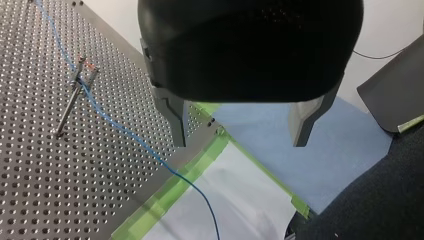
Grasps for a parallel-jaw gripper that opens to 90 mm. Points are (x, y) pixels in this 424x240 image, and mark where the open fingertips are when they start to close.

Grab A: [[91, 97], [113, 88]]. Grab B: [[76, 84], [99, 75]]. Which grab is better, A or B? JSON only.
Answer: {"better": "B", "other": "misses"}

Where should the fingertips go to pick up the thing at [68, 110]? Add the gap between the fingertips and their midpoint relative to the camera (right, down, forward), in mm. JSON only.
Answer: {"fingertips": [[69, 60], [99, 95]], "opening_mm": 77, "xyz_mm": [-204, -81, 472]}

